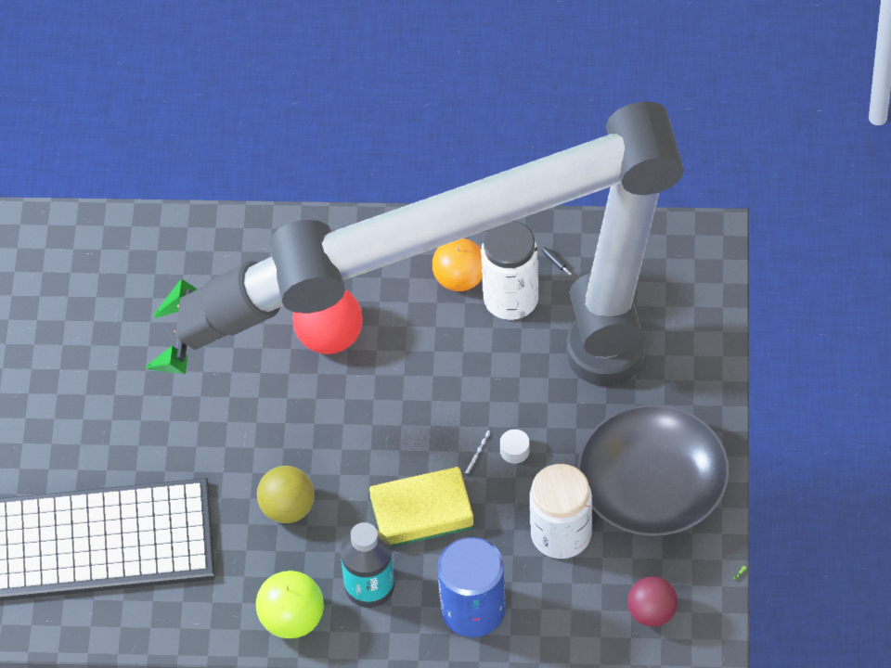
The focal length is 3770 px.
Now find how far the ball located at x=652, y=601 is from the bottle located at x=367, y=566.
32 centimetres

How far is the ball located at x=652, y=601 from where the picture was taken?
425 centimetres

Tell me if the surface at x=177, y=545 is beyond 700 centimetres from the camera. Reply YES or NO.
NO

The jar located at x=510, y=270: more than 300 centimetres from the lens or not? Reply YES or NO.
YES

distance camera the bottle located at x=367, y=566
424 centimetres

